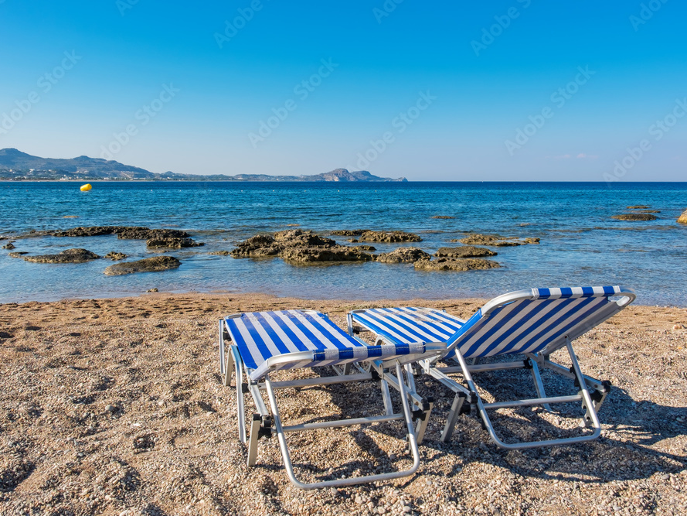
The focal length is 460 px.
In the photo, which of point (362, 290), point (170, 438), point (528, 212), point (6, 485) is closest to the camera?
point (6, 485)

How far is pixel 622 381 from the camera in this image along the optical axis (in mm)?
4497

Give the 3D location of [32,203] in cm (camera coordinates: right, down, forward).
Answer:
(-3047, -536, 4427)

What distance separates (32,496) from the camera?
2.67 m

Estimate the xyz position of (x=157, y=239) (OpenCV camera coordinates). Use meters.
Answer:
(-7.65, -0.76, 18.65)

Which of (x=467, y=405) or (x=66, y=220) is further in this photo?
(x=66, y=220)

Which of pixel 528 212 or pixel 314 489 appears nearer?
pixel 314 489

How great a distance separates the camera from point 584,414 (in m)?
3.80

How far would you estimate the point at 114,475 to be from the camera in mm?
2895

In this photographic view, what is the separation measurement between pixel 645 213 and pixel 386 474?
132ft

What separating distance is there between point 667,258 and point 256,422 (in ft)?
55.4

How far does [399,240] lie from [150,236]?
38.1ft

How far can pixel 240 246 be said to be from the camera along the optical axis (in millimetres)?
16843

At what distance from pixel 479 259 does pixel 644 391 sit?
10.3 meters

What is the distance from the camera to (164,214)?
34918 millimetres

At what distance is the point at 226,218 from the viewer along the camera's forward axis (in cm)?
3208

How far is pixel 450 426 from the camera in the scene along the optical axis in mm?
3303

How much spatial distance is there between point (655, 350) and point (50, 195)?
226 ft

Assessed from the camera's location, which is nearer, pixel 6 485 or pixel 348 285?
pixel 6 485

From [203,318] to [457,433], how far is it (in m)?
4.81

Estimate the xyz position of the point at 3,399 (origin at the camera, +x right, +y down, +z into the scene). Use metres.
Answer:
(-2.97, 1.23, 3.94)

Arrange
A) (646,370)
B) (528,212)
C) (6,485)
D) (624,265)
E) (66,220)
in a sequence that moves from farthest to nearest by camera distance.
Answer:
(528,212) → (66,220) → (624,265) → (646,370) → (6,485)

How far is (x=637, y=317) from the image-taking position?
7.47 metres
